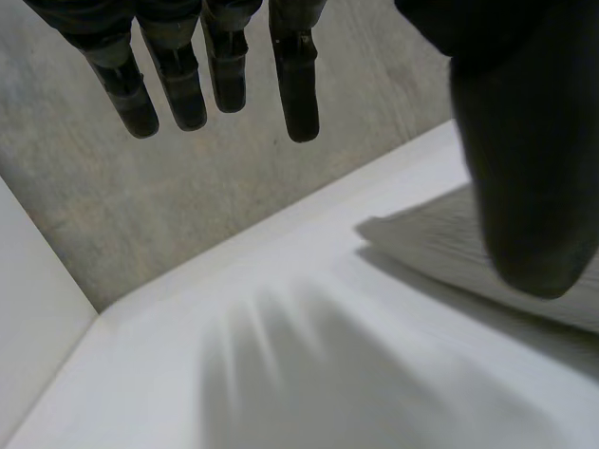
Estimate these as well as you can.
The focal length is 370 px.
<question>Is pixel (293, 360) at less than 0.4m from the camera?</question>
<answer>Yes.</answer>
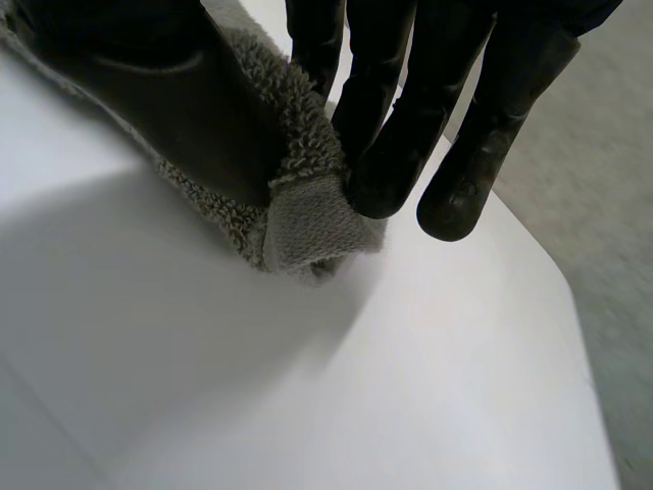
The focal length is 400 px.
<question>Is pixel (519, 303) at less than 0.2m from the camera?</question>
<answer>No.</answer>
